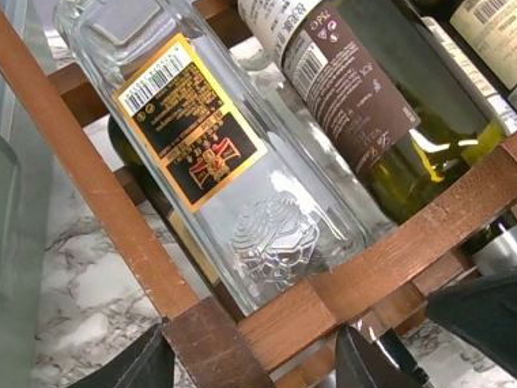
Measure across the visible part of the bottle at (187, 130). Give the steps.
Real span ~ 6.1 cm
Edge pixels: (143, 161), (252, 87)
Span in pixels = sqrt((252 - 143)**2 + (161 - 87)**2) = 132 px
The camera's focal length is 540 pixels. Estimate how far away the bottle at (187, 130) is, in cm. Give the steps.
Depth = focal length * real span / span in pixels = 540 * 6.1 / 132 = 25.0 cm
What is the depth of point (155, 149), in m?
0.24
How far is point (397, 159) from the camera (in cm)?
25.2
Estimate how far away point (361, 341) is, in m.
0.13
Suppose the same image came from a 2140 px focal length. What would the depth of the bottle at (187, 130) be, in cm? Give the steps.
Depth = focal length * real span / span in pixels = 2140 * 6.1 / 132 = 98.9 cm
